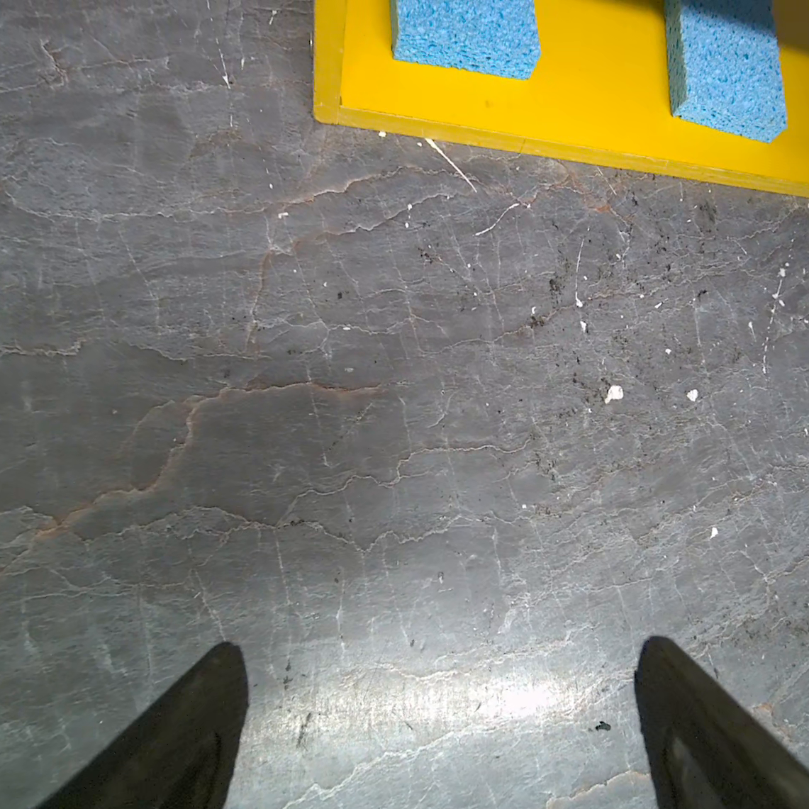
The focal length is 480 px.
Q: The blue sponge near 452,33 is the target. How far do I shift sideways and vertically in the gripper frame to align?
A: right: 4 mm, up: 136 mm
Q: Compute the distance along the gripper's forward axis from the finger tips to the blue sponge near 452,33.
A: 227 mm
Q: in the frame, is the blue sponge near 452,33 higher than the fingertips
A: yes
